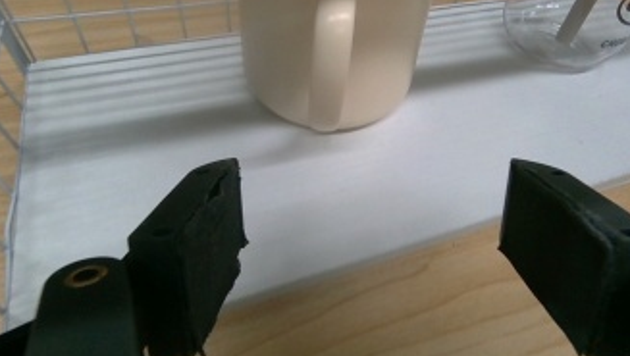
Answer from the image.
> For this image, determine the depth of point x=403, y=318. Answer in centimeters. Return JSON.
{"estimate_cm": 16.4}
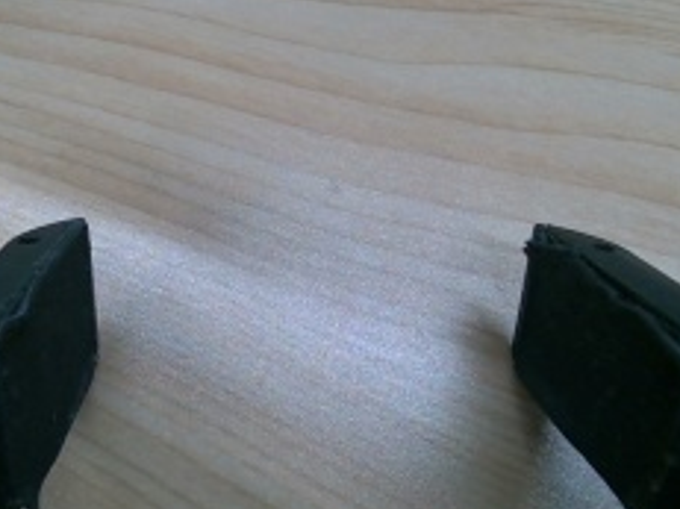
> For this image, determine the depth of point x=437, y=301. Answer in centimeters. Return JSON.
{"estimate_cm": 11.4}
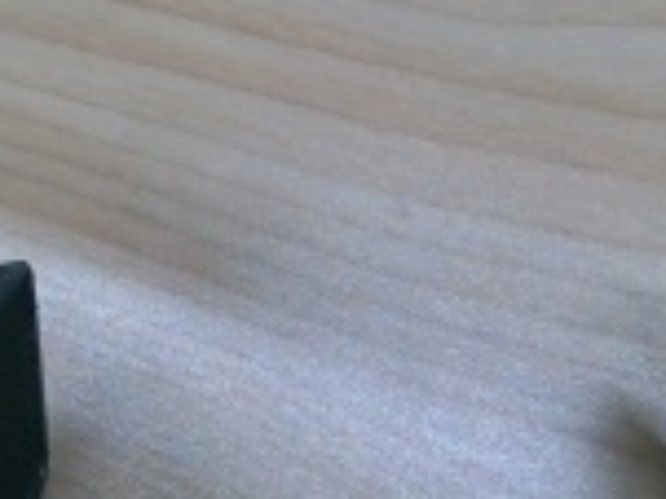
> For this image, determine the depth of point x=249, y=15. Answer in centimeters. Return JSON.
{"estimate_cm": 13.8}
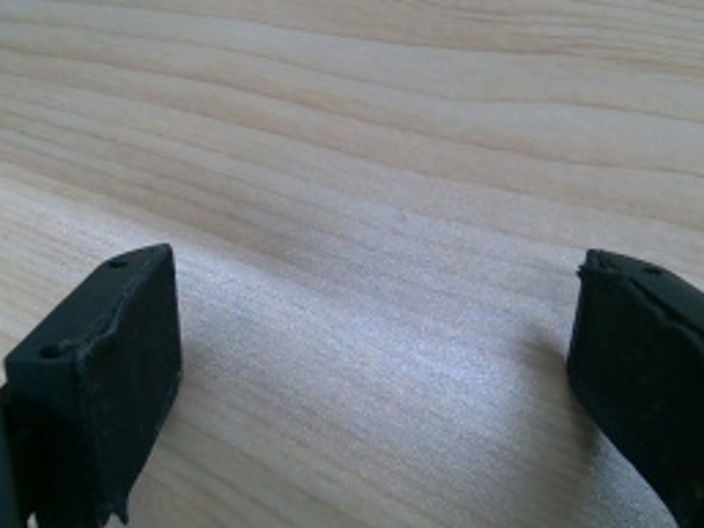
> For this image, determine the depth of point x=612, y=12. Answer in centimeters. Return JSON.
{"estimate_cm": 15.4}
